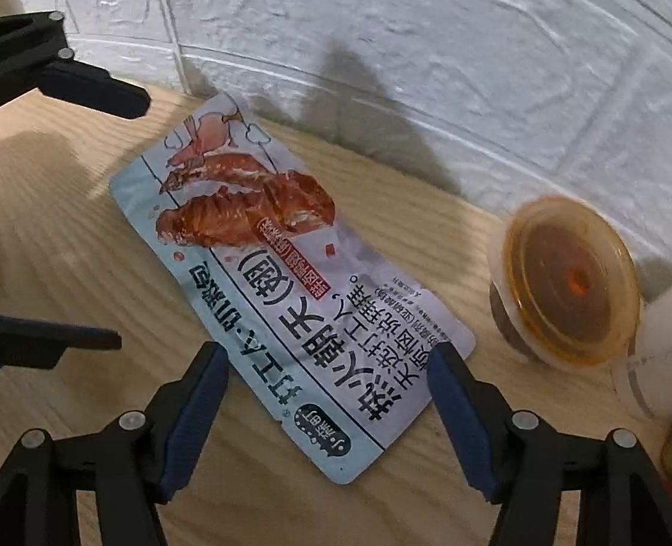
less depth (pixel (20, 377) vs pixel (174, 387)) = pixel (174, 387)
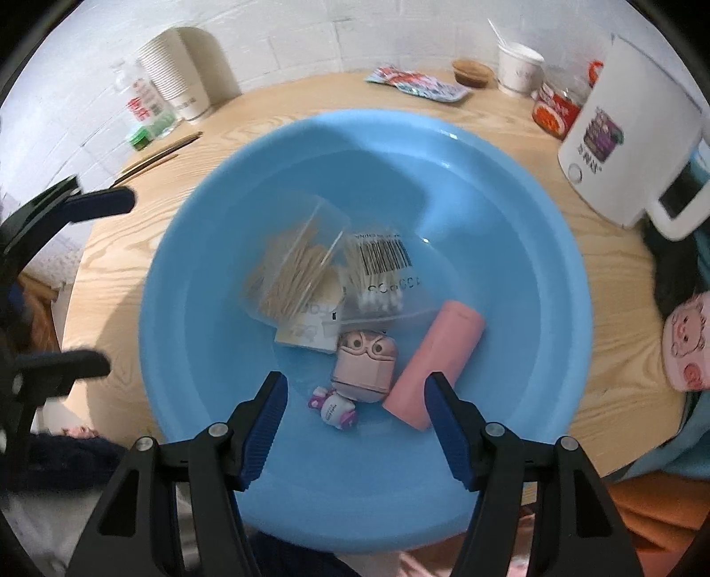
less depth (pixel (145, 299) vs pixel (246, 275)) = pixel (145, 299)
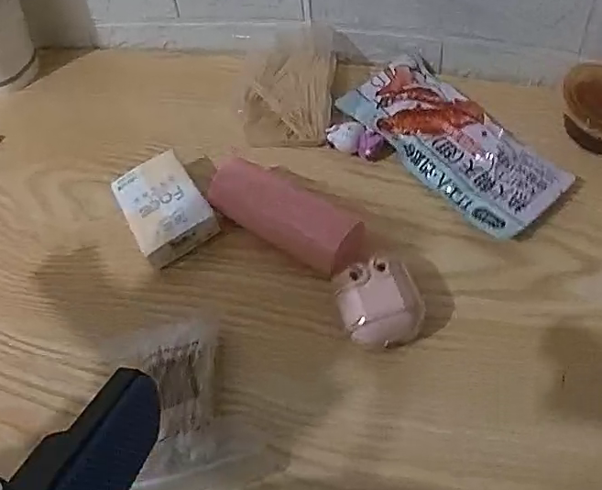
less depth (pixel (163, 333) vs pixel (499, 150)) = pixel (163, 333)
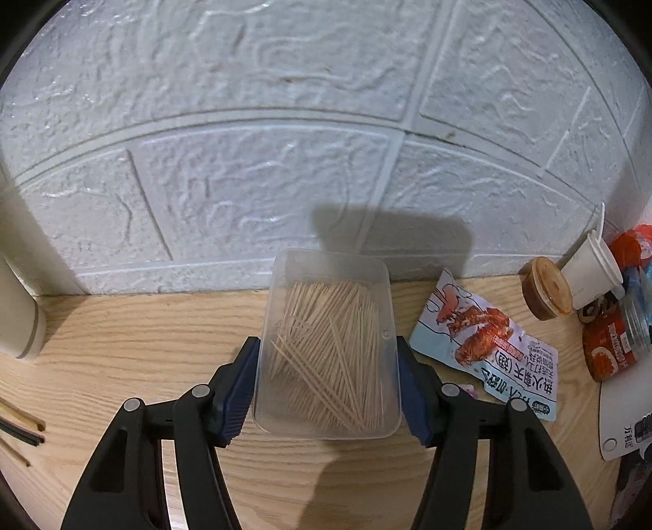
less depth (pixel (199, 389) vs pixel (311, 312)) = pixel (199, 389)
